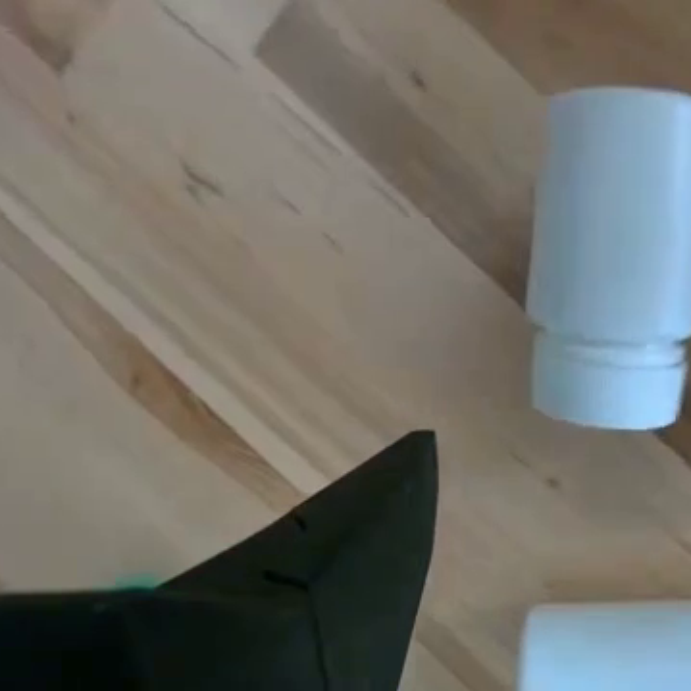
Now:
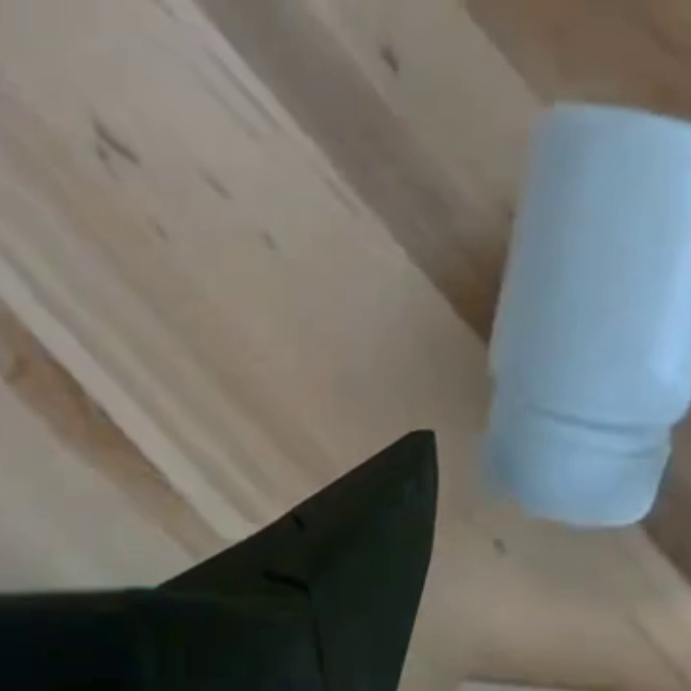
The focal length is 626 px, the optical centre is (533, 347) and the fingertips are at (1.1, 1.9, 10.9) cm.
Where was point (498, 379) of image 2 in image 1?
[537, 325]
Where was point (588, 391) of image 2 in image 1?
[612, 320]
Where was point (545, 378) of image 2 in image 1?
[576, 315]
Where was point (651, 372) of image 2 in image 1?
[661, 298]
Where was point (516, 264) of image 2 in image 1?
[540, 231]
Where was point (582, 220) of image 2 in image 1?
[591, 182]
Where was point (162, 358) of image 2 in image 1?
[251, 352]
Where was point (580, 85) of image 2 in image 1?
[575, 78]
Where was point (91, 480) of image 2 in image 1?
[196, 462]
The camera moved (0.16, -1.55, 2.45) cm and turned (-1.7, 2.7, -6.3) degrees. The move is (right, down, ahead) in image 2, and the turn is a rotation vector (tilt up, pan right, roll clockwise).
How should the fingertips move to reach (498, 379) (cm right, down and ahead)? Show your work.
Match in image 1: (537, 325)
Lens distortion: small
With the camera's turn undone = (537, 325) rotated by (1.7, -2.7, 6.3) degrees = (511, 305)
Parallax in y = 305 - 379 = -74 px
Pixels from centre = 305 - 347 = -42 px
Depth = (focal length * move down - pixels from centre * move ahead) / parallax = (626 * (-1.55) - (-42) * 2.45) / (-74) = (-970.3 - (-102.9)) / (-74) = -867.4 / (-74) = 11.7 cm
Right of the camera = (x - centre x) * depth / focal length = (498 - 533) * 11.7 / 626 = -0.7 cm
Down from the camera = (y - centre y) * depth / focal length = (379 - 347) * 11.7 / 626 = 0.6 cm
Offset = (right, down, depth) - fingertips = (-0.7, 0.6, 11.7) - (1.1, 1.9, 10.9) = (-1.8, -1.3, 0.8) cm
Between the fingers? maybe
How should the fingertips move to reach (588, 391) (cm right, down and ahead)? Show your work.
Match in image 1: (612, 320)
Lens distortion: small
With the camera's turn undone = (612, 320) rotated by (1.7, -2.7, 6.3) degrees = (586, 309)
Parallax in y = 309 - 391 = -82 px
Pixels from centre = 309 - 347 = -38 px
Depth = (focal length * move down - pixels from centre * move ahead) / parallax = (626 * (-1.55) - (-38) * 2.45) / (-82) = (-970.3 - (-93.1)) / (-82) = -877.2 / (-82) = 10.7 cm
Right of the camera = (x - centre x) * depth / focal length = (588 - 533) * 10.7 / 626 = 0.9 cm
Down from the camera = (y - centre y) * depth / focal length = (391 - 347) * 10.7 / 626 = 0.8 cm
Offset = (right, down, depth) - fingertips = (0.9, 0.8, 10.7) - (1.1, 1.9, 10.9) = (-0.2, -1.1, -0.2) cm
Between the fingers? maybe
